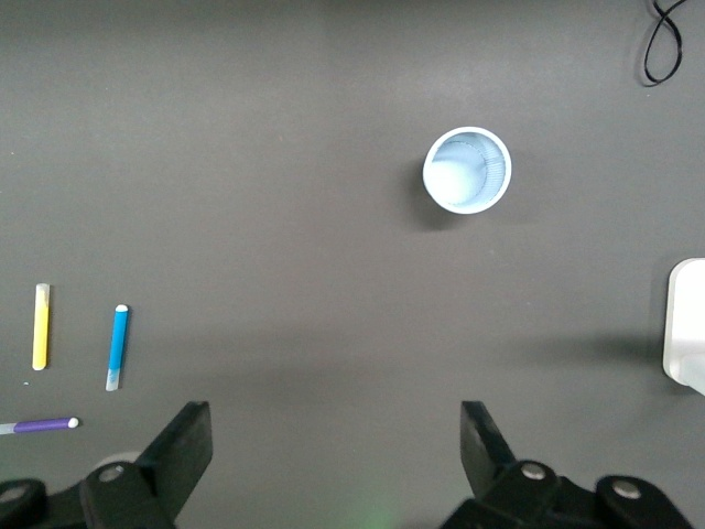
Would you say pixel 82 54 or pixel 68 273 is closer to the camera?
pixel 82 54

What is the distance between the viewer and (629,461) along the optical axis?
0.596 meters

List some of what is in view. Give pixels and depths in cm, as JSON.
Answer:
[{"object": "blue marker", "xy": [117, 347], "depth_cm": 60.7}, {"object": "blue cup", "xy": [468, 168], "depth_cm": 52.7}]

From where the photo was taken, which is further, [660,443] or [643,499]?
[660,443]

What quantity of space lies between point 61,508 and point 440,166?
1.617 feet

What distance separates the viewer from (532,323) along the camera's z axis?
571 millimetres

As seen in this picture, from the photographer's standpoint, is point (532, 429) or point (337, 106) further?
point (532, 429)

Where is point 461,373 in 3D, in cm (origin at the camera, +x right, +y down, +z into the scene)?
(14.6, 14.8, 59.0)

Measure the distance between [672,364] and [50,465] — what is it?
0.920 m

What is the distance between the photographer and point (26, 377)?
63.6 cm

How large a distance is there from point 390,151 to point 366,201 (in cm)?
7.0

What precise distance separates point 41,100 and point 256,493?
24.86 inches

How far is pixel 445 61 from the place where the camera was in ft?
1.703

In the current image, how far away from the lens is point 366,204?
21.91 inches

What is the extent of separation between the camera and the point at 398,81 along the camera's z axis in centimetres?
52.7

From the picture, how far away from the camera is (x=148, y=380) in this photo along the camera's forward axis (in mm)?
624

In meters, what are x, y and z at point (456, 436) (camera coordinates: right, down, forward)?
(0.145, 0.245, 0.608)

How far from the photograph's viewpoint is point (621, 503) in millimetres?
92
